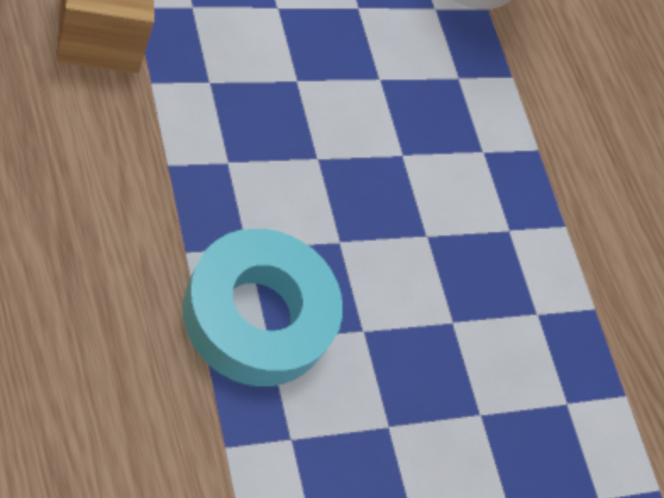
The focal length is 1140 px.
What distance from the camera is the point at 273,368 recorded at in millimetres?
482

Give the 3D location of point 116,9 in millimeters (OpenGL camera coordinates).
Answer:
(-98, 109, -517)

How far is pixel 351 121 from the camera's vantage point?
0.582 m

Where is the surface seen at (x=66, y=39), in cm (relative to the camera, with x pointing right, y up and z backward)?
(-12.4, 9.8, -52.7)

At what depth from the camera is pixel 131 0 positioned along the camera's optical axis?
0.522 m

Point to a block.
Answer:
(105, 7)

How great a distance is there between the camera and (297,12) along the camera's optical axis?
23.79 inches

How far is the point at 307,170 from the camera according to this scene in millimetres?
559

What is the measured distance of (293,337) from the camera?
1.612 feet

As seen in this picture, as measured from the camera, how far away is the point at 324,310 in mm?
503

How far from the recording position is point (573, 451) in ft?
1.748
